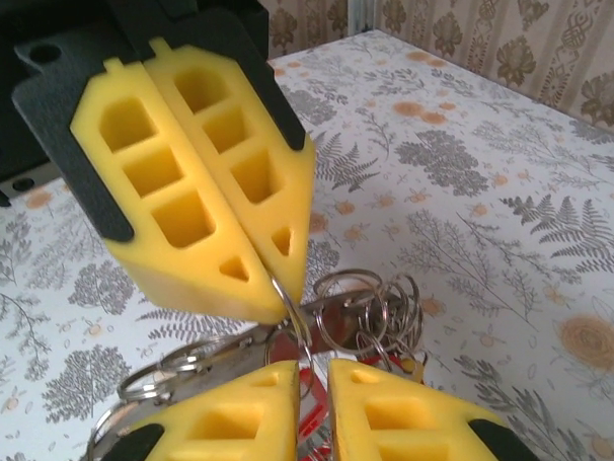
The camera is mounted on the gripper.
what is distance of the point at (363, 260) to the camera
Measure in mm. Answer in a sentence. The point at (363, 260) lies at roughly 366 millimetres from the camera.
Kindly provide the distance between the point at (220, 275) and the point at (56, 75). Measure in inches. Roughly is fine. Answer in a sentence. The actual distance between the point at (220, 275) and the point at (56, 75) is close to 2 inches.
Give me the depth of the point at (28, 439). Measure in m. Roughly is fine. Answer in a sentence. The point at (28, 439) is at a depth of 0.27 metres.
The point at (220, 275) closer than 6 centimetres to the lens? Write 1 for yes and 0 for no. 0
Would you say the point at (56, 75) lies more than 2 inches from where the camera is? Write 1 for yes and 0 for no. 1
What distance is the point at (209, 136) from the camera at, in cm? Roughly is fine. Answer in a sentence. Looking through the camera, the point at (209, 136) is about 9 centimetres away.
